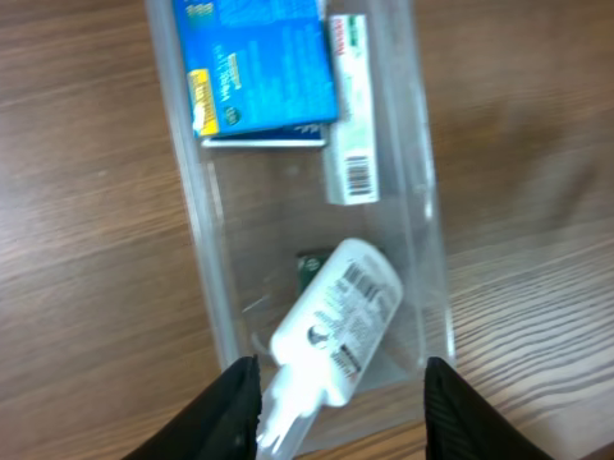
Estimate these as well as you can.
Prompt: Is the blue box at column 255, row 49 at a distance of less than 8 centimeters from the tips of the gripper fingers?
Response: no

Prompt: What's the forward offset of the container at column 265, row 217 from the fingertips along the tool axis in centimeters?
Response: 21.2 centimeters

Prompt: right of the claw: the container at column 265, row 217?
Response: no

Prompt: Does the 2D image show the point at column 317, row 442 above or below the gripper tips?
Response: below

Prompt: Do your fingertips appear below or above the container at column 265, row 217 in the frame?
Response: below

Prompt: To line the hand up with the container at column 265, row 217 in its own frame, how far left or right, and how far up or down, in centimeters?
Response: left: 6.0 centimeters / down: 5.5 centimeters

